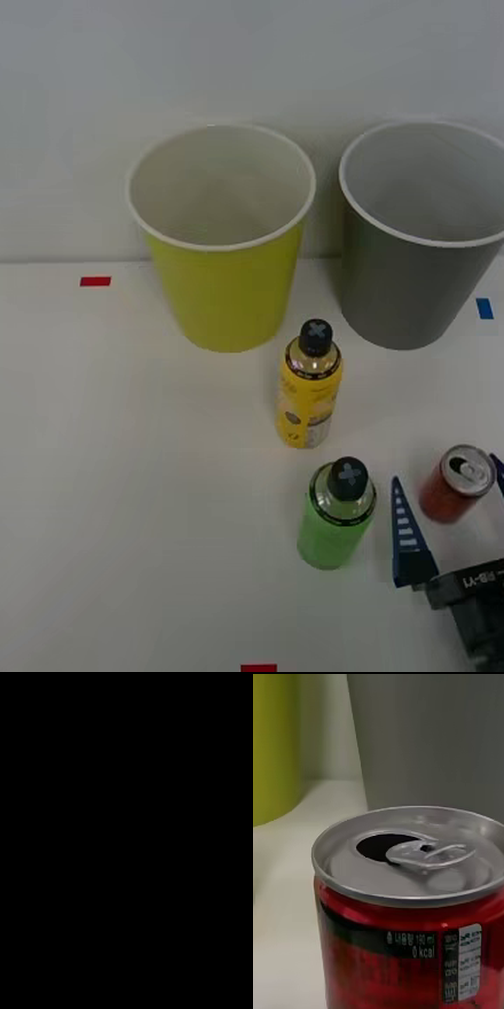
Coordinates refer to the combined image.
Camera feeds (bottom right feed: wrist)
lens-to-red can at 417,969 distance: 98 mm
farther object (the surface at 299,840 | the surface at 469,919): The surface at 299,840
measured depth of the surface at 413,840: 122 mm
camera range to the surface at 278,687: 374 mm
